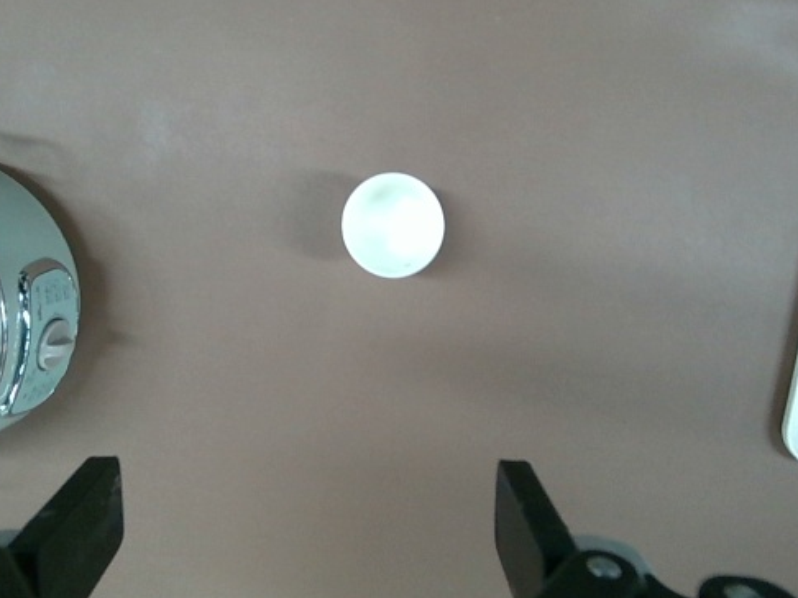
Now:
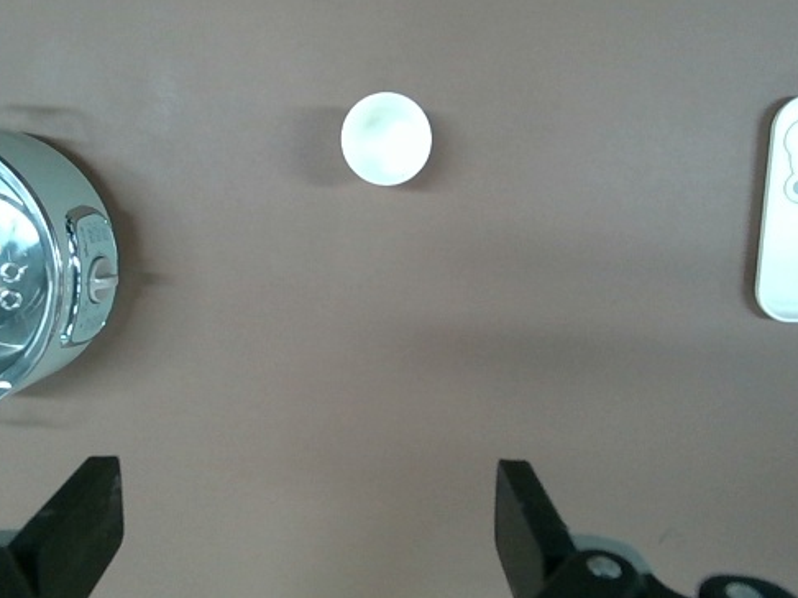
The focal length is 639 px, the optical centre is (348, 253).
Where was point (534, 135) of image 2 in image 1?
[557, 230]
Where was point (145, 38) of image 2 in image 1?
[139, 74]
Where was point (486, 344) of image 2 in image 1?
[478, 452]
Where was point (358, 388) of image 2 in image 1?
[331, 484]
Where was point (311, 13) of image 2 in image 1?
[326, 68]
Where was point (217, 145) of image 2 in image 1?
[206, 200]
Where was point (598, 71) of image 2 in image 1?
[636, 168]
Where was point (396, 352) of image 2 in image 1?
[377, 449]
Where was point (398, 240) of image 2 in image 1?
[393, 327]
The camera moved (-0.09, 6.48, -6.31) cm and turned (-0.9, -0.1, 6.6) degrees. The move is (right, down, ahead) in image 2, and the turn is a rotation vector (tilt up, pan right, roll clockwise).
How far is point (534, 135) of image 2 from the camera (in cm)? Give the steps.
Match in image 1: (557, 230)
Lens distortion: small
Without the rotation = (557, 230) rotated by (0.9, 0.1, -6.6) degrees = (554, 196)
Shift in y = 196 - 135 = 61 px
Pixels from centre = 196 - 253 = -57 px
Depth = (focal length × move down - pixels from centre × move ahead) / shift = (639 × 6.48 - (-57) × (-6.31)) / 61 = (4140.72 - 359.67) / 61 = 3781.05 / 61 = 62.0 cm
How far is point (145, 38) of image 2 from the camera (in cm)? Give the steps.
Match in image 1: (139, 74)
Lens distortion: small
Without the rotation = (139, 74) rotated by (0.9, 0.1, -6.6) degrees = (120, 89)
Shift in y = 89 - 38 = 51 px
Pixels from centre = 89 - 253 = -164 px
Depth = (focal length × move down - pixels from centre × move ahead) / shift = (639 × 6.48 - (-164) × (-6.31)) / 51 = (4140.72 - 1034.84) / 51 = 3105.88 / 51 = 60.9 cm
